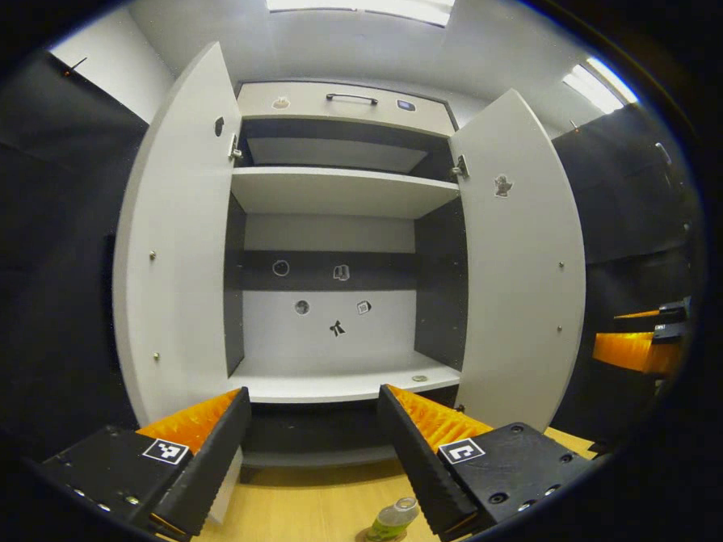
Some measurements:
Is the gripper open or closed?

It is open

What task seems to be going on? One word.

Tidying

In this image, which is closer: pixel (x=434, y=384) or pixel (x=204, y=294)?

Going with pixel (x=204, y=294).

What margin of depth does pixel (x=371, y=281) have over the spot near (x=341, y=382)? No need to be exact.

Pixel (x=371, y=281) is farther by 23 cm.

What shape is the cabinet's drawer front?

The drawer front is a wide rectangle.

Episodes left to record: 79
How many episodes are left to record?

There are 79 episodes left to record.

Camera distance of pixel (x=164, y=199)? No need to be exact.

The depth is 17 cm.

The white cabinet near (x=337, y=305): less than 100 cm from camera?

yep

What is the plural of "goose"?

The plural is "geese"

